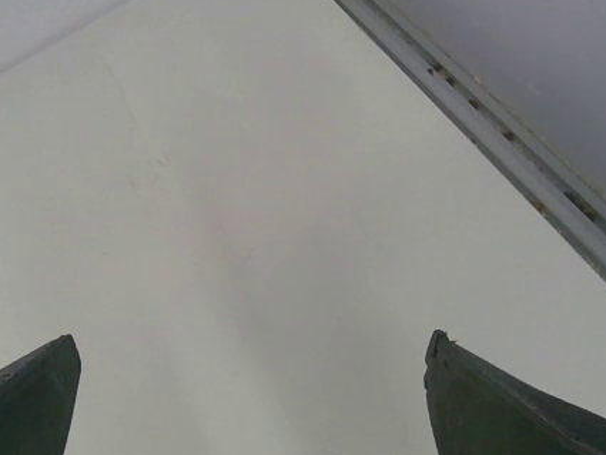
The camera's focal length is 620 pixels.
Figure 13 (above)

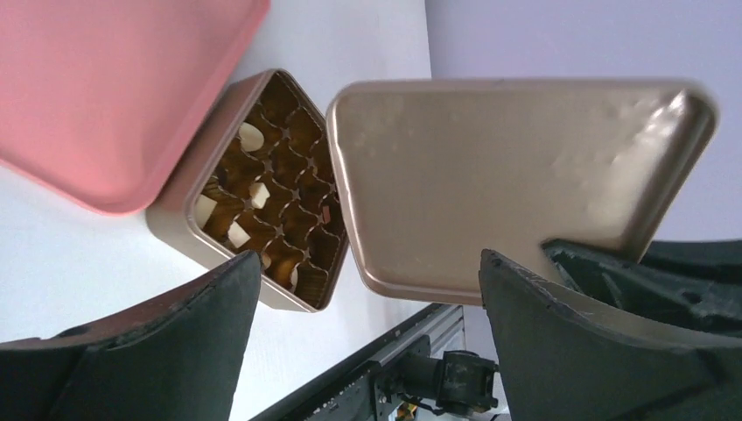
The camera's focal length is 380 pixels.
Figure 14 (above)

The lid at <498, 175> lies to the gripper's right.
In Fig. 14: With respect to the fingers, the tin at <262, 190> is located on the left.
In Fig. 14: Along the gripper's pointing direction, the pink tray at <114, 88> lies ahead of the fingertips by 0.17 metres.
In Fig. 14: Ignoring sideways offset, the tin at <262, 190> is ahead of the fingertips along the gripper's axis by 0.16 metres.
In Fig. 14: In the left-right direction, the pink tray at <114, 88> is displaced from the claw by 0.19 metres to the left.
